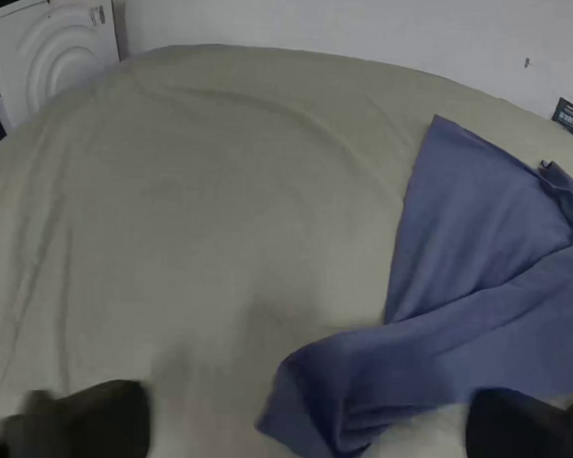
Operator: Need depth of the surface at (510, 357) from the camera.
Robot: Looking through the camera, the surface at (510, 357) is about 13.5 cm away.
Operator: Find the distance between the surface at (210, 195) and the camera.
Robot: The surface at (210, 195) lies at roughly 25.0 cm from the camera.
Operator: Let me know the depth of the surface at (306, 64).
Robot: In camera coordinates, the surface at (306, 64) has a depth of 64.1 cm.
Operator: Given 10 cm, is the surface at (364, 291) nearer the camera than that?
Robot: No
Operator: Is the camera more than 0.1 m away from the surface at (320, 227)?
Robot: Yes
